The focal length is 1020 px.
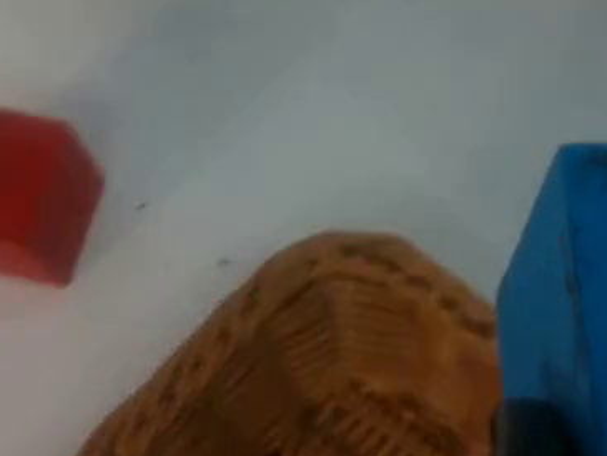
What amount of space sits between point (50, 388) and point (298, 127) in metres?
0.135

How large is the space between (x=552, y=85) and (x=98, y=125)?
184mm

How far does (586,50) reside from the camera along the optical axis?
1.347 feet

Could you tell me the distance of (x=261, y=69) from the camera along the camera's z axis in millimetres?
421

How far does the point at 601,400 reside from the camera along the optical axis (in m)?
0.100

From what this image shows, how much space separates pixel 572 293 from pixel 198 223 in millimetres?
299

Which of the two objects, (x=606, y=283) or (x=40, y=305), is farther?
(x=40, y=305)

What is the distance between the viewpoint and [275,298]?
12.24 inches

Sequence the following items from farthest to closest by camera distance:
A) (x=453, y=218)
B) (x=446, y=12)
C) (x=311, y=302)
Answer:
(x=446, y=12)
(x=453, y=218)
(x=311, y=302)

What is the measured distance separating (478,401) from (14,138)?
18.1 centimetres

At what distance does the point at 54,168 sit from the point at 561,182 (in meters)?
0.274

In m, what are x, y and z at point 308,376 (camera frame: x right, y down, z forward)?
(0.002, 0.050, 0.343)

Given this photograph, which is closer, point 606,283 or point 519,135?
point 606,283

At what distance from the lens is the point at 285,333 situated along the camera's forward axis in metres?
0.323

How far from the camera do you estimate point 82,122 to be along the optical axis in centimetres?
41.9

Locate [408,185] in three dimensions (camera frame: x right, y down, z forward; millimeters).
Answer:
(41, -17, 395)

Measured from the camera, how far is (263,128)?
410mm

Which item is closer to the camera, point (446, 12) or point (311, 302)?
point (311, 302)

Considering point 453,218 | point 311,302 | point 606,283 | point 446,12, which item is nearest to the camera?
point 606,283

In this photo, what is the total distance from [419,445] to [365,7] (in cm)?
18.6

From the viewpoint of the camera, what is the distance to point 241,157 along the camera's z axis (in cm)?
40.6

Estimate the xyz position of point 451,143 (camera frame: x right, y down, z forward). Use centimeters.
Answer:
(5.9, -3.3, 40.0)

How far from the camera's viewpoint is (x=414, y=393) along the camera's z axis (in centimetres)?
34.5
